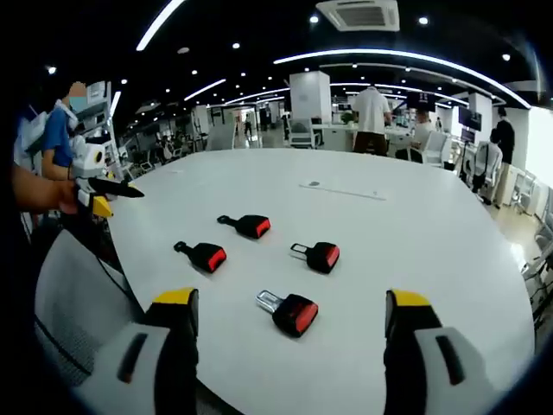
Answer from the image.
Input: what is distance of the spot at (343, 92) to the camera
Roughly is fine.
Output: around 550cm
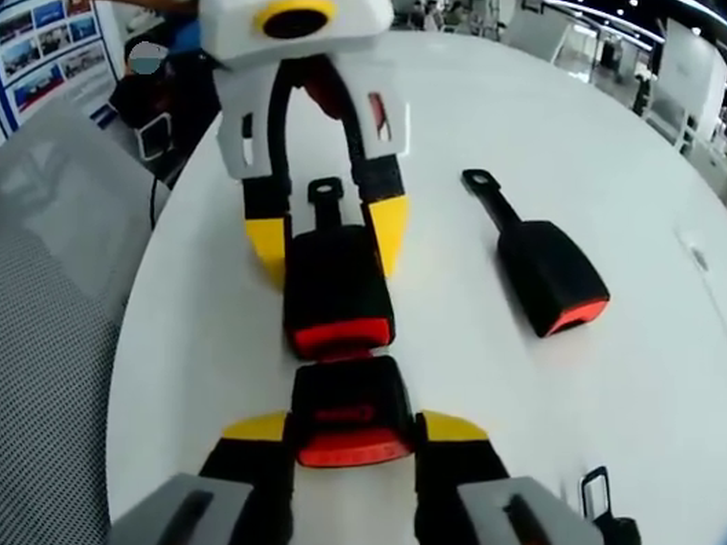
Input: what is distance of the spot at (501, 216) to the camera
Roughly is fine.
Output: around 19cm
